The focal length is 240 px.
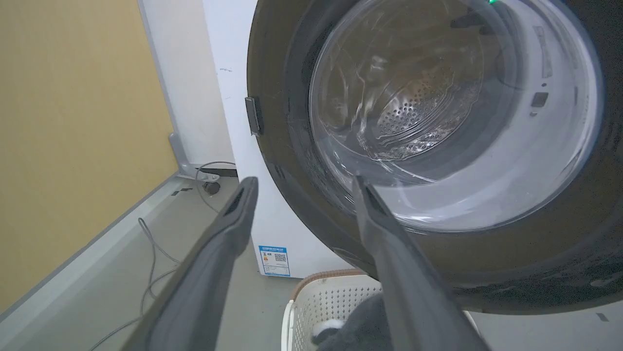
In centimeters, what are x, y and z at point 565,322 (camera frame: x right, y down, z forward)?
(59.0, 35.2, 49.7)

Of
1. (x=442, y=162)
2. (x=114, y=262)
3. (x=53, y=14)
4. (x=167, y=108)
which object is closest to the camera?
(x=442, y=162)

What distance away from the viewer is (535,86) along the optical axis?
0.34 metres

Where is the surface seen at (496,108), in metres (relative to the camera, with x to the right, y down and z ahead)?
(0.299, -0.097, 0.367)

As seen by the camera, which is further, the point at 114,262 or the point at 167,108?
the point at 167,108

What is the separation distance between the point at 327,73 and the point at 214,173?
0.94 meters

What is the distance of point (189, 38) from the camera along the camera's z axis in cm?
87.6

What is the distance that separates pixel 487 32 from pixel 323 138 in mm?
286

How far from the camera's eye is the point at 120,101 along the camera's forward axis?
800 millimetres

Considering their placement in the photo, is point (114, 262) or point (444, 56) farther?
point (114, 262)

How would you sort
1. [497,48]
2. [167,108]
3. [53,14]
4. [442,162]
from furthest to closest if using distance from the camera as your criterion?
[167,108], [53,14], [442,162], [497,48]

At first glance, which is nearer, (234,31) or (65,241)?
(234,31)

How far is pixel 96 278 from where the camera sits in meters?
0.71

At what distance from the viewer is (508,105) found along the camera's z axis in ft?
1.18

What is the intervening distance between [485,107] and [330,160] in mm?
271

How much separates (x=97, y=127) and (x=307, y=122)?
2.432 feet

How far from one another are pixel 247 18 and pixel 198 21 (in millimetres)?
664

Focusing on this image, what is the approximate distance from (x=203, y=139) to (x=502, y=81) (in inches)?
42.21

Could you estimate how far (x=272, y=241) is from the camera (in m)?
0.57

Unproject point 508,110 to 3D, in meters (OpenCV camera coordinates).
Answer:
(0.316, -0.094, 0.364)

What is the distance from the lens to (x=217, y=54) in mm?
371

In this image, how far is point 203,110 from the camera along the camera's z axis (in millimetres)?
1014

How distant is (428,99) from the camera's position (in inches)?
15.80
